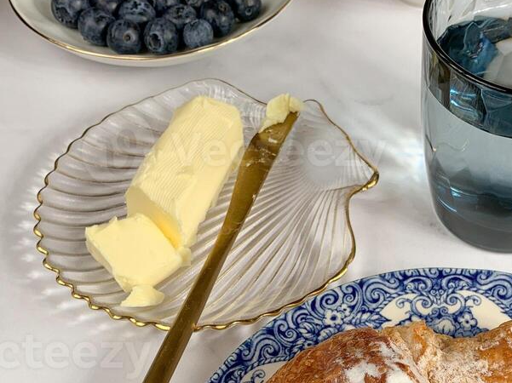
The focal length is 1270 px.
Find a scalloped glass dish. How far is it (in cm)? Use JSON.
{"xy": [265, 242], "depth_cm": 44.7}
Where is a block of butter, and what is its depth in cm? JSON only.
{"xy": [187, 168], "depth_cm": 44.3}
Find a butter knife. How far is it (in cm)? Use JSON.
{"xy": [185, 317], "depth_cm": 41.5}
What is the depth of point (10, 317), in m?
0.443
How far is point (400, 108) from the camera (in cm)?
50.0
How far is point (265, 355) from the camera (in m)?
0.406
